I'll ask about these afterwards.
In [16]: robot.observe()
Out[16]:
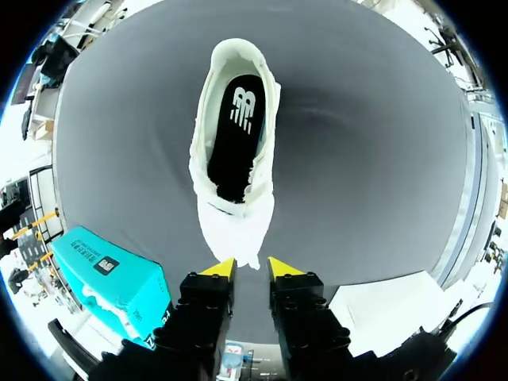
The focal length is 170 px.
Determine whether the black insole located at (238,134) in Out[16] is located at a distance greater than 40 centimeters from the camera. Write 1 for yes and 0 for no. 0
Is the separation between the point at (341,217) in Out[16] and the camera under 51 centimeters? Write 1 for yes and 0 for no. 1
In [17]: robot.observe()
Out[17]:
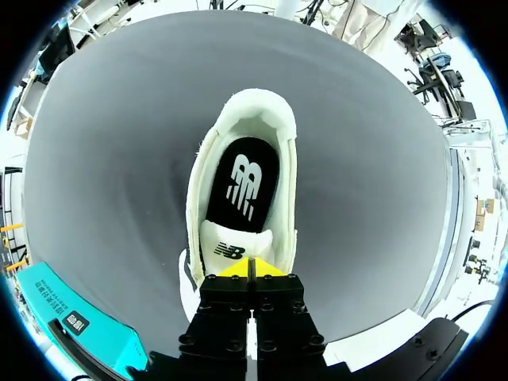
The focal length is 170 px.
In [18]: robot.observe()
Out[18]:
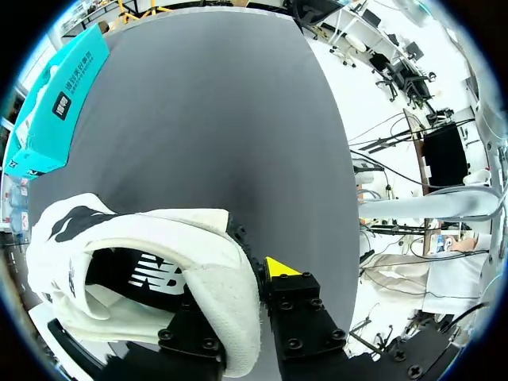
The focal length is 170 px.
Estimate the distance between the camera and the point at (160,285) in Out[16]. ~30.3 centimeters
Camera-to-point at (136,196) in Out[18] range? ~24.0 centimeters
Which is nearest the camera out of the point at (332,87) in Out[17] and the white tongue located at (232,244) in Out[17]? The white tongue located at (232,244) in Out[17]
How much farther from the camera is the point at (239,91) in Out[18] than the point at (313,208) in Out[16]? 4.4 centimeters
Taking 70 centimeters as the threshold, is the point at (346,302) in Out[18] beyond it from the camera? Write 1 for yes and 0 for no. 0
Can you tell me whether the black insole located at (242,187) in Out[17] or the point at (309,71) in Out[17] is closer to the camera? The black insole located at (242,187) in Out[17]
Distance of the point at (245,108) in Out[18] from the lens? ~29.7 centimeters
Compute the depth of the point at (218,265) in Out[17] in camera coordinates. ~11.6 centimeters
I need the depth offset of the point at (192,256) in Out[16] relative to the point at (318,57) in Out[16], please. ~11.0 centimeters
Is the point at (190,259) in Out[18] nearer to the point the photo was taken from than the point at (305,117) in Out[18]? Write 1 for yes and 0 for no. 1
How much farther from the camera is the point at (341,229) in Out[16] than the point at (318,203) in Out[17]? 4.8 centimeters
